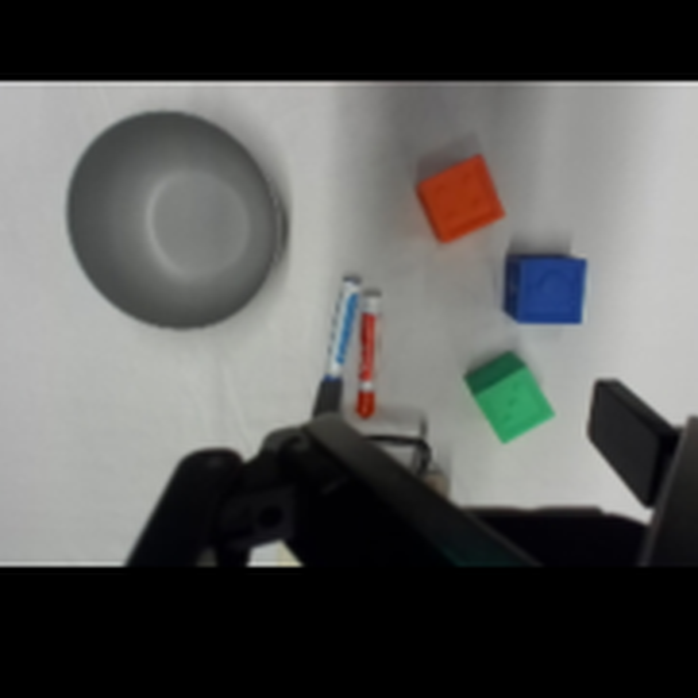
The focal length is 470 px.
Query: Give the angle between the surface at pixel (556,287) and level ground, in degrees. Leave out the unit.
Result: 1
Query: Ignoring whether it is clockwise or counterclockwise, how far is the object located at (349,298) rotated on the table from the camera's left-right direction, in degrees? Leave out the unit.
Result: 79
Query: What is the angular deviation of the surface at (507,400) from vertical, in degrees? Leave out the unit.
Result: 86
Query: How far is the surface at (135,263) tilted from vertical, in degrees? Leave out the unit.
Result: 36
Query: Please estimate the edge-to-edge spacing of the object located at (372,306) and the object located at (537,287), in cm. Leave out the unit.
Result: 11
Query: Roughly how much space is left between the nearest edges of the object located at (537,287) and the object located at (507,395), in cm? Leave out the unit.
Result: 4
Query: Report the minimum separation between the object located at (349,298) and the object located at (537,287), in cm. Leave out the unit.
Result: 13
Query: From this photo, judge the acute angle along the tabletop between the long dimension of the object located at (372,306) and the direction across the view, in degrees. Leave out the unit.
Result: 88
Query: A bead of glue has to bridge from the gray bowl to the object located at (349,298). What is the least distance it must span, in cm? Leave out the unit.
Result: 6
